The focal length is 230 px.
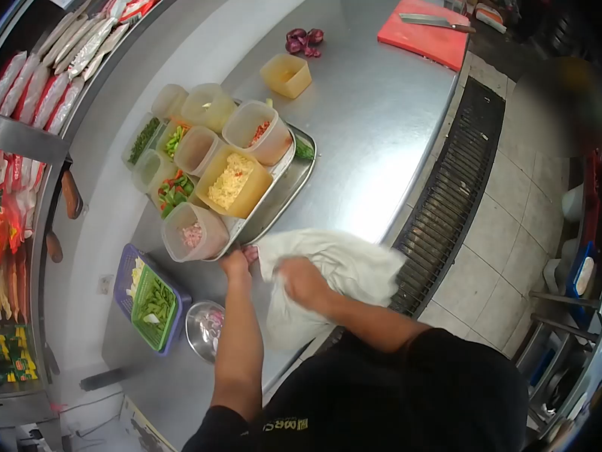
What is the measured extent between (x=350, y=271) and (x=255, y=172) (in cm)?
29.1

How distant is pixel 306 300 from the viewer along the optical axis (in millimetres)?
466

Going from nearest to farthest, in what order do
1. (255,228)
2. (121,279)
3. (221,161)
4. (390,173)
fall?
(221,161) < (390,173) < (255,228) < (121,279)

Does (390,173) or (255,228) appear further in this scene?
(255,228)

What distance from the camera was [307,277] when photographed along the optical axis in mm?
477

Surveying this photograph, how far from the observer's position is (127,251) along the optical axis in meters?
0.635

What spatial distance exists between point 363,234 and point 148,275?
645 mm

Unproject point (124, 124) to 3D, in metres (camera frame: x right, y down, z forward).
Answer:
(-0.532, -0.318, 0.504)

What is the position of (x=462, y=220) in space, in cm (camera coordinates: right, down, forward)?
(101.8, -4.0, 119.6)

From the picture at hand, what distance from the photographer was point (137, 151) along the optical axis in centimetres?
52.3

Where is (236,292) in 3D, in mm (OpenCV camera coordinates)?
(-132, 137, 450)

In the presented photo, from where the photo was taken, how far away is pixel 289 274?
0.486 m

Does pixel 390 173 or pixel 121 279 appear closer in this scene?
pixel 390 173

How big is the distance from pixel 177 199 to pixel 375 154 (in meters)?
0.483

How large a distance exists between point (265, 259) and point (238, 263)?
7.7 cm

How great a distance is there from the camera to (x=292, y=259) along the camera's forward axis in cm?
49.6

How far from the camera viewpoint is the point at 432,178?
1282 millimetres

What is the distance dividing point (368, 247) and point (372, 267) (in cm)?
4.6

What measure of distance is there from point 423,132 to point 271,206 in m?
0.455

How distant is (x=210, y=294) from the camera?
619 mm

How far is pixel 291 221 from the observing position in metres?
0.579

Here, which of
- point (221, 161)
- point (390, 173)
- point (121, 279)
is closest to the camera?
point (221, 161)

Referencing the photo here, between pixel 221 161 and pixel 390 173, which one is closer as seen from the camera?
pixel 221 161
